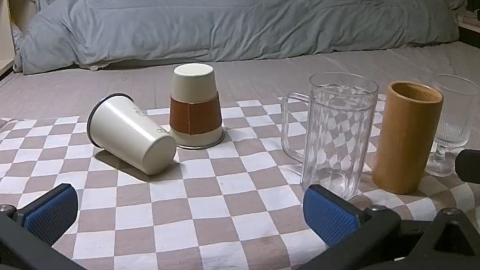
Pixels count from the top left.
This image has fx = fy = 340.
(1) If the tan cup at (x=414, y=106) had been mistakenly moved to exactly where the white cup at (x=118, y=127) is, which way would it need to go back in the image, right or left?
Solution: right
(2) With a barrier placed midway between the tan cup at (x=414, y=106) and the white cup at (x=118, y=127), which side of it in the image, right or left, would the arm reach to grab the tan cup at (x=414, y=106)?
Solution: right
